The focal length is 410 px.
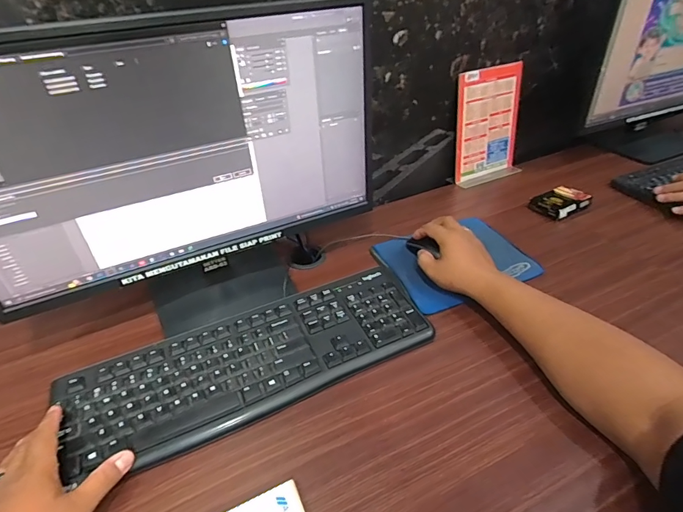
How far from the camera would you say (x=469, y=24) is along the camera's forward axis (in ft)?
2.33

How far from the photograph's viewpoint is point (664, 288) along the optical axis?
24.06 inches

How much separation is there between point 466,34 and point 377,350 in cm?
56.8

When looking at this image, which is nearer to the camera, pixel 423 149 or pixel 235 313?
pixel 235 313

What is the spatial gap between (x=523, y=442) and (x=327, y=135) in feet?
1.40

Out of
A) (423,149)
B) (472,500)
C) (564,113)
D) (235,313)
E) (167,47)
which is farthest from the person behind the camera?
(564,113)

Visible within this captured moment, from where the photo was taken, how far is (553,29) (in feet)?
2.57

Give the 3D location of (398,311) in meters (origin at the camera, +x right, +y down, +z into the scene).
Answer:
(0.075, 0.074, 0.547)

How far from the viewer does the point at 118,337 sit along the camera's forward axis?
55.9 cm

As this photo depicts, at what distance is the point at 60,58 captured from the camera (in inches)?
15.32

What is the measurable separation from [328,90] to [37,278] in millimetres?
410

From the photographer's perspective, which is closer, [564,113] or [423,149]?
[423,149]

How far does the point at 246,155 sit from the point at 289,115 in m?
0.07

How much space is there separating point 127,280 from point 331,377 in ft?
0.94

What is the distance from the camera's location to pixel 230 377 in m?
0.47

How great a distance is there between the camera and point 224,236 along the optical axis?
562 millimetres

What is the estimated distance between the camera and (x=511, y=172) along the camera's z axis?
91.2 cm

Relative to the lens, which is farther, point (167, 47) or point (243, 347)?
point (243, 347)

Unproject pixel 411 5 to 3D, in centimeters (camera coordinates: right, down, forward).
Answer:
(10.9, -38.9, 64.4)

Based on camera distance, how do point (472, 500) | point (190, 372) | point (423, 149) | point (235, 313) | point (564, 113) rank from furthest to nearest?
1. point (564, 113)
2. point (423, 149)
3. point (235, 313)
4. point (190, 372)
5. point (472, 500)

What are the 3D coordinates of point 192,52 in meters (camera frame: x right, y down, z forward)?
(-0.157, -0.215, 0.438)

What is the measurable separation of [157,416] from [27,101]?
33.8 centimetres

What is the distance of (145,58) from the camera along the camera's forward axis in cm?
42.0
